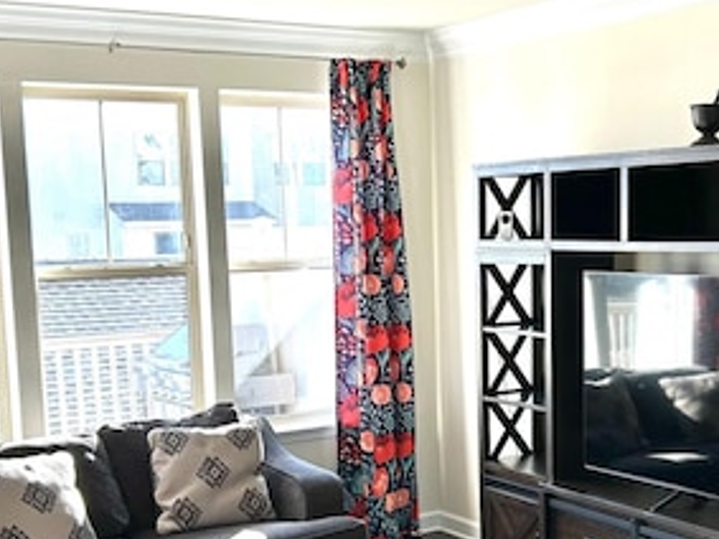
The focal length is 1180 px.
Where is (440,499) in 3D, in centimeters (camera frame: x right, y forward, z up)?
(43, 623, -123)

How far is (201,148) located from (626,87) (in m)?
1.95

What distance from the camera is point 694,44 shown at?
4545mm

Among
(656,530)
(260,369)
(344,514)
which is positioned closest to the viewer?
(656,530)

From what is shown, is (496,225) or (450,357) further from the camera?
(450,357)

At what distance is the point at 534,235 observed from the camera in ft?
16.1

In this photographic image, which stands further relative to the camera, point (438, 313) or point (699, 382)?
point (438, 313)

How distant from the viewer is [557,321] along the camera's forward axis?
15.5ft

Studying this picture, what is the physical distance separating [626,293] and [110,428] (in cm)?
223

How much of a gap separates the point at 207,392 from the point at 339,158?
129cm

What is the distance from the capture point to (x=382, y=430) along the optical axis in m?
5.87

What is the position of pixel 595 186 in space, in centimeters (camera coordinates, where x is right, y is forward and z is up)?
(96, 477, 33)

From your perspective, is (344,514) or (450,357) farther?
(450,357)

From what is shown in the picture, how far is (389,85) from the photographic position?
5.97 meters

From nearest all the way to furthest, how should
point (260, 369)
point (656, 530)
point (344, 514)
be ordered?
point (656, 530), point (344, 514), point (260, 369)

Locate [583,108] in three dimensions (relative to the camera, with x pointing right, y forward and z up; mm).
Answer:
(972, 5150, 696)

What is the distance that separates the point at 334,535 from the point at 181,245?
5.42 feet

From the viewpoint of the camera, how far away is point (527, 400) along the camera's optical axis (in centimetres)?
510

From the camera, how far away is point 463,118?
595 centimetres

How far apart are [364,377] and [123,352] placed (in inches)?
45.8

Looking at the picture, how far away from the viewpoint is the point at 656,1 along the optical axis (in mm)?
4677

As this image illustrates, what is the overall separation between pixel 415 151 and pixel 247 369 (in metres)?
1.40

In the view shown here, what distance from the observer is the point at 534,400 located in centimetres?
514
